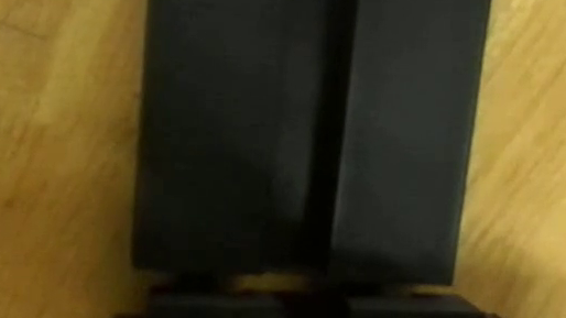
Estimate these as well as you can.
- the spot at pixel (32, 18) depth from viewpoint: 16 cm.
- camera range to the spot at pixel (228, 311): 14 cm.
- real distance the spot at pixel (172, 28) to the spot at pixel (228, 311): 5 cm.
- depth at the spot at pixel (172, 28): 14 cm.
- camera-to-spot at pixel (169, 226) distance: 15 cm.
- the spot at pixel (289, 14)–the spot at pixel (32, 18) distance: 5 cm.
